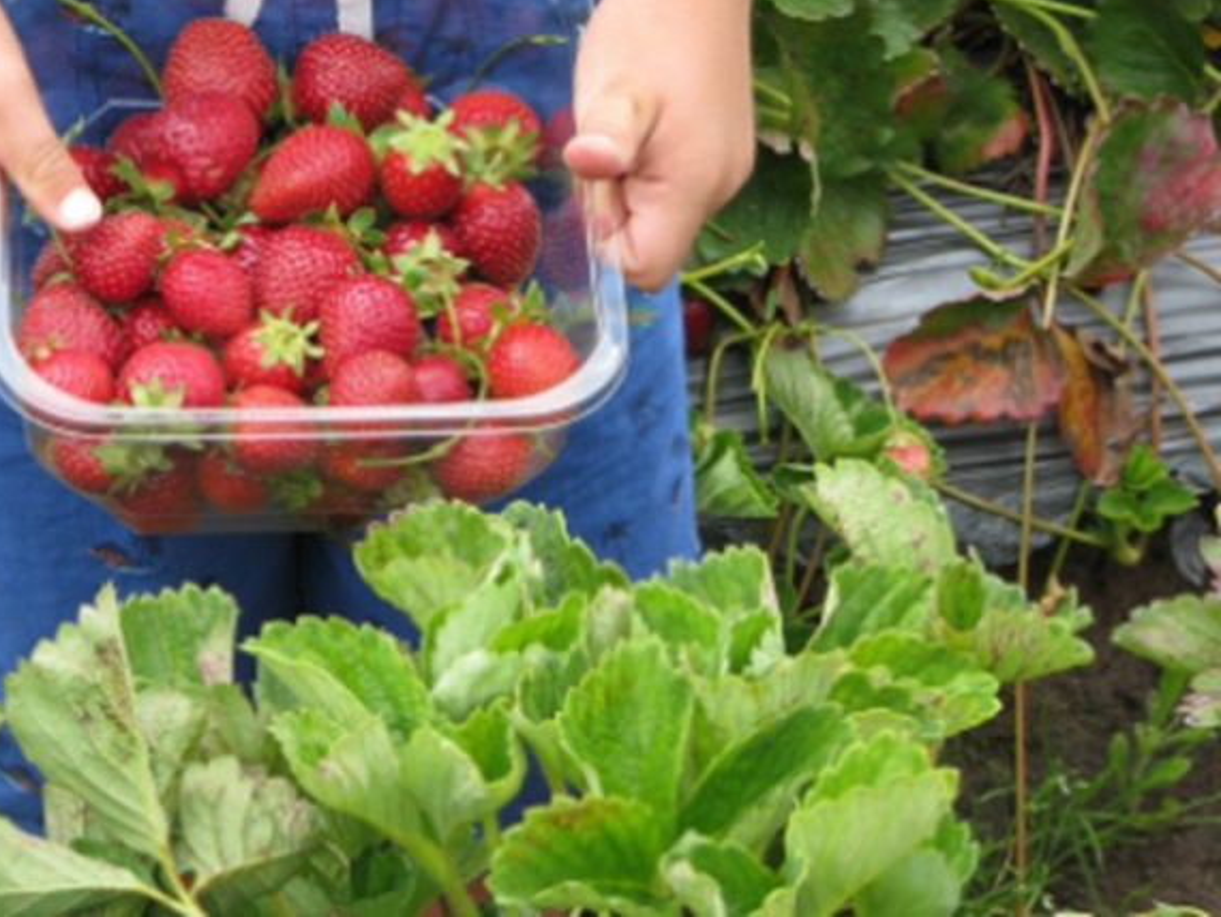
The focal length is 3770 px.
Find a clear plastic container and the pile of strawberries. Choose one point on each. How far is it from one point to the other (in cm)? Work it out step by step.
Clear plastic container: pixel (300, 3), depth ~ 106.0 cm
Pile of strawberries: pixel (300, 290), depth ~ 98.2 cm
Gap across the image ~ 8.0 cm
Depth gap = 106.0 - 98.2 = 7.8 cm
Distance = sqrt(gap across the image**2 + depth gap**2) = sqrt(8.0**2 + 7.8**2) = 11.2 cm
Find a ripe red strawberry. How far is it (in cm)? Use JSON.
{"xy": [313, 174], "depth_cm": 101.1}
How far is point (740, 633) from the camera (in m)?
0.810
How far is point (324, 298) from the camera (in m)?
0.978
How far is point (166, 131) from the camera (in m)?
1.014
